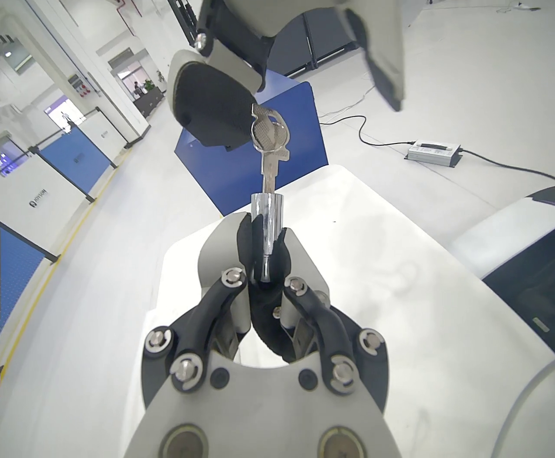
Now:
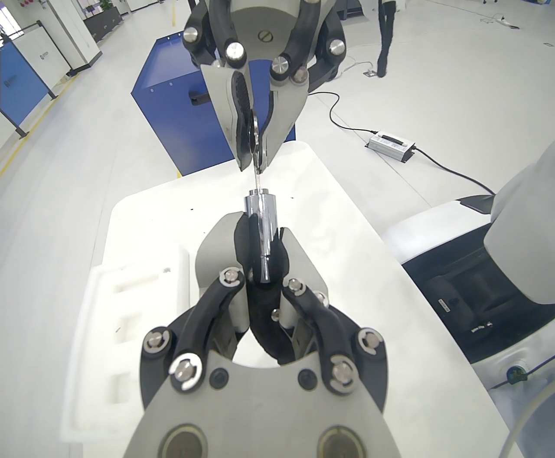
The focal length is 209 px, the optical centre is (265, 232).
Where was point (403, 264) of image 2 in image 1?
[484, 279]
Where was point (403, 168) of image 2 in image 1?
[454, 173]
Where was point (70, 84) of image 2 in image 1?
[128, 155]
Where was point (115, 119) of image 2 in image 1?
[165, 178]
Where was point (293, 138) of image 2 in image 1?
[325, 163]
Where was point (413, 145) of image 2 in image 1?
[459, 148]
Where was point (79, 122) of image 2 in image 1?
[136, 185]
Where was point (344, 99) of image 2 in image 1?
[371, 118]
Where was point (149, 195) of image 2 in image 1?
[196, 238]
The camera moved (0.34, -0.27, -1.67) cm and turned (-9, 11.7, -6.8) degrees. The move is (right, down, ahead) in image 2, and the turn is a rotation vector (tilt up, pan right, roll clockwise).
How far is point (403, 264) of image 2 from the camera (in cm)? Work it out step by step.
Same point in image 1: (484, 279)
Lens distortion: too large to triangulate
Depth by eye ≈ 63.0 cm
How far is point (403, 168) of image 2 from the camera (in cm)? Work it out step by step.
Same point in image 1: (454, 173)
Lens distortion: too large to triangulate
Depth by eye ≈ 128.7 cm
